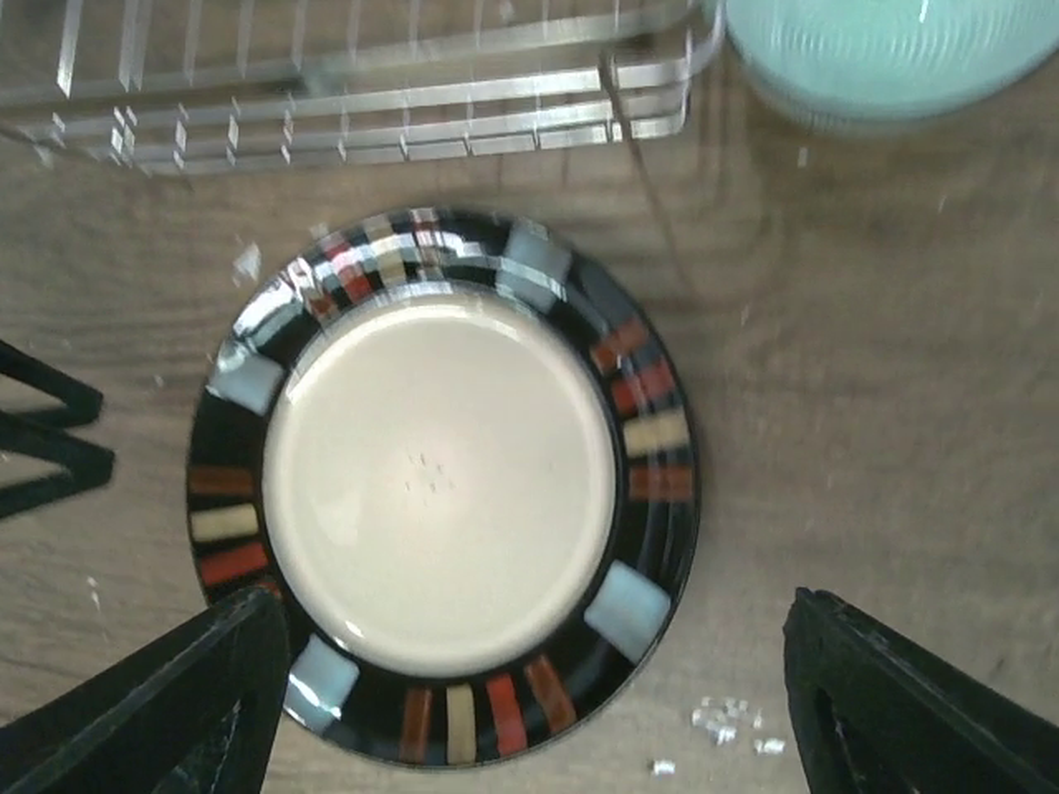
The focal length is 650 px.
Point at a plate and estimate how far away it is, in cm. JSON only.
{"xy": [442, 454], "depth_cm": 27.4}
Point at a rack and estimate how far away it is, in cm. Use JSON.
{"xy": [196, 86], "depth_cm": 34.3}
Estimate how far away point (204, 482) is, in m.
0.288
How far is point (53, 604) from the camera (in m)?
0.337
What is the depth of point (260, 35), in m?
0.334
